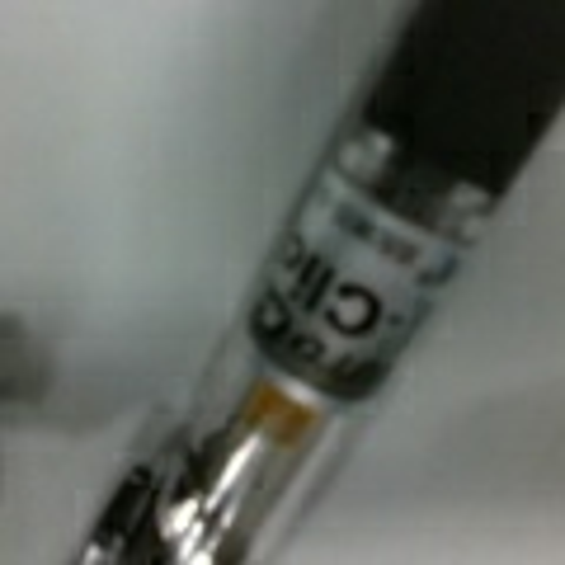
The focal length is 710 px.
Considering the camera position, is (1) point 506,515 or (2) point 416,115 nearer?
(2) point 416,115

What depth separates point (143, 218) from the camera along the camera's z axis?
5.9cm

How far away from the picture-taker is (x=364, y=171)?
50 mm

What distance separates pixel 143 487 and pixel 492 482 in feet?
0.107

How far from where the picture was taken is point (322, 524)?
0.071 m

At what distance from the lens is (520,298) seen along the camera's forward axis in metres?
0.061

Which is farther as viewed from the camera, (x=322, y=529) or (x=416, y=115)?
(x=322, y=529)

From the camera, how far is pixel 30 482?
0.071m

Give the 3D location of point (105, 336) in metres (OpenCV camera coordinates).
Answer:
(-0.018, 0.003, 0.064)

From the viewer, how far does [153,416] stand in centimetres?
6.7

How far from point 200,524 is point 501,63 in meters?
0.042

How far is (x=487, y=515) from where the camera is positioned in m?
0.070

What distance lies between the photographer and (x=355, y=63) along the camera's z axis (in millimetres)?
53

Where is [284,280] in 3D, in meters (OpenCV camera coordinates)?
(-0.002, -0.002, 0.053)

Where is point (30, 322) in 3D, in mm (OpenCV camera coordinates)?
(-24, 2, 64)

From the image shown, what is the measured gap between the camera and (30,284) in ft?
0.204

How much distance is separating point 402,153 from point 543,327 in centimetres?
2.3

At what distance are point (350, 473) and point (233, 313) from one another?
0.066 ft
